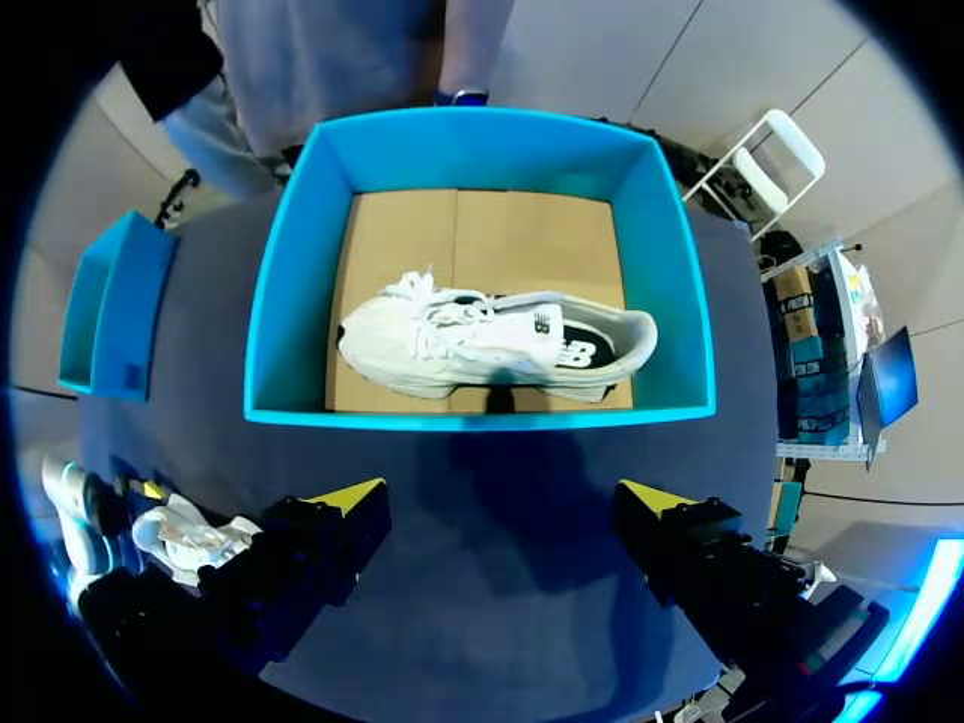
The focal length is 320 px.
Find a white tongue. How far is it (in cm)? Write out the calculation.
Location: (530, 332)
Opposite edges: (493, 319), (562, 340)
Apparent size = √((562 - 493)² + (340 - 319)²) = 72 px
Actual size ≈ 5.7 cm
Distance from the camera = focal length · actual size / apparent size = 320 · 5.7 / 72 = 25.3 cm
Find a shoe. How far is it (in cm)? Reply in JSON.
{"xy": [424, 339], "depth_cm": 25.0}
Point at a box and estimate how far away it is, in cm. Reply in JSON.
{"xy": [424, 149], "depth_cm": 28.5}
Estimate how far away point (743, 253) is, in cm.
42.0
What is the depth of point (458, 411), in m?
0.333
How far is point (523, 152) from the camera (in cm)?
29.8
